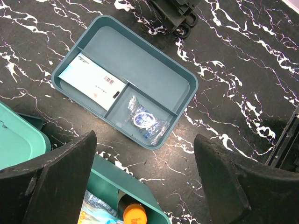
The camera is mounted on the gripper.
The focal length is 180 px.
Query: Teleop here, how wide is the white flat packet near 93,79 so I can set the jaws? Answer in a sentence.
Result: The true width of the white flat packet near 93,79 is 5.6 cm.
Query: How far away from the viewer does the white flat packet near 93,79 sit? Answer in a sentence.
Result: The distance from the camera to the white flat packet near 93,79 is 31.9 cm.
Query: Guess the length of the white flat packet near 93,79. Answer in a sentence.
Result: The estimate for the length of the white flat packet near 93,79 is 9.8 cm.
